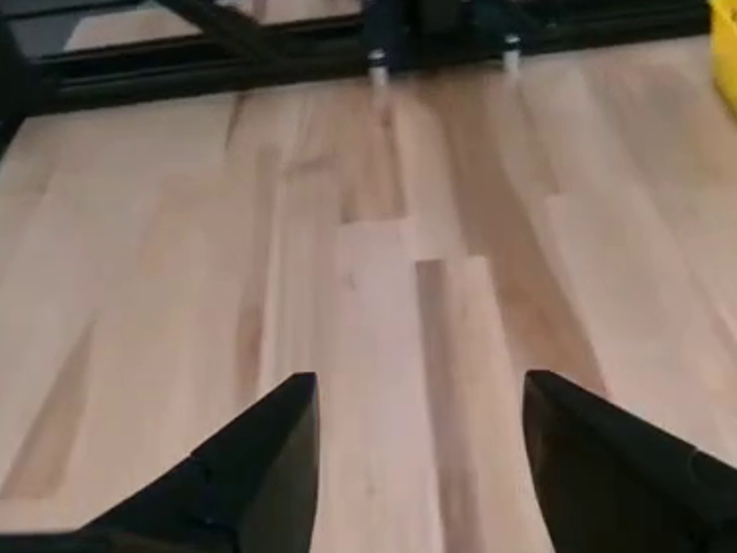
Which is closer to where the photo was taken from, the spot at (539, 207) or the spot at (626, 398)?
spot at (626, 398)

how much behind the spot at (233, 317) is the spot at (287, 22)
Report lengths in cm.
22.4

If I drew a straight line from the spot at (626, 398) to the spot at (539, 207), how long would it be? Report lengths in cm.
14.8

Can you tell how far the spot at (630, 201) is from the camera? Report lengths in cm.
40.9

What's the z-distance of the spot at (646, 510) from the camera? Report lengths in cm.
6.8

Please report the distance between the lens and the spot at (76, 32). Report lengths in cm.
68.0

